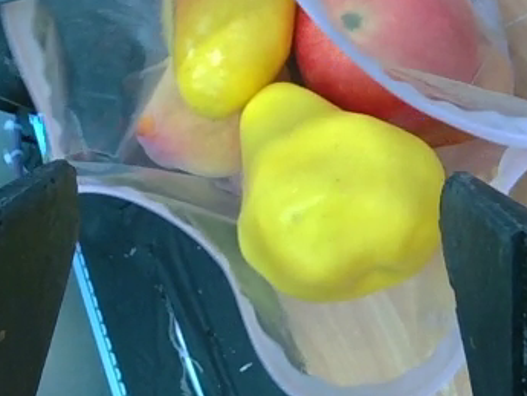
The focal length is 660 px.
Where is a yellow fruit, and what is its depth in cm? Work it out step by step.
Location: (234, 5)
Opposite edges: (172, 40), (293, 20)
Size in the image = √((293 - 172)² + (40 - 20)²) = 123 px
True size ≈ 4.7 cm
Distance from the camera = focal length × true size / size in the image = 660 × 4.7 / 123 = 25.2 cm
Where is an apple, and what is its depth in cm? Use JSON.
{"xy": [396, 2], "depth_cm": 24.8}
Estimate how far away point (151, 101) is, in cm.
24.9
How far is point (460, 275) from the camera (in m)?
0.129
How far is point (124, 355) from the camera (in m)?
0.449
